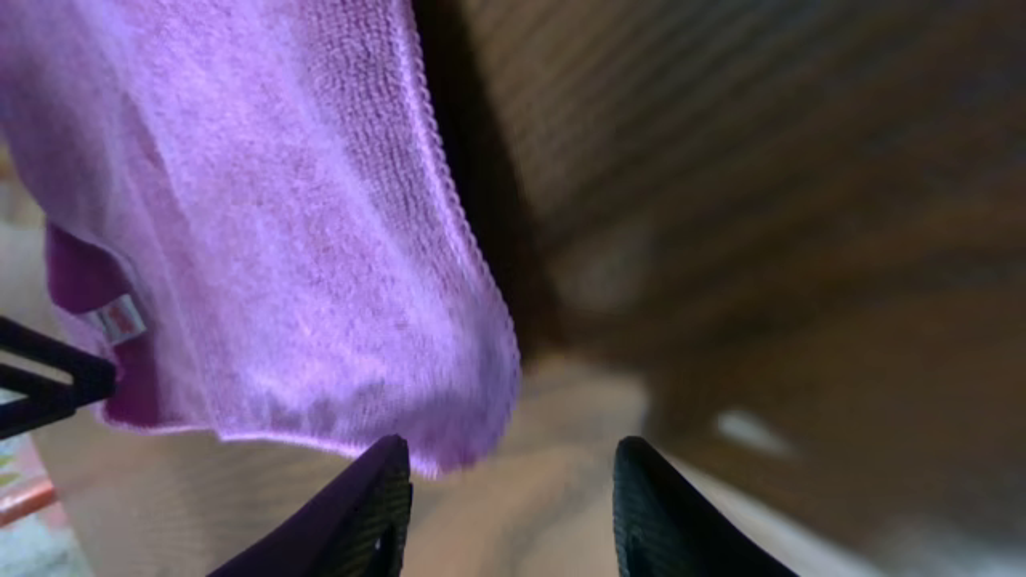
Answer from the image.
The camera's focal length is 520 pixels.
need width of the white tag
Report lengths in mm.
about 19 mm
I need to know which of the white tag and the cloth at <218, 122> is farther from the camera.
the white tag
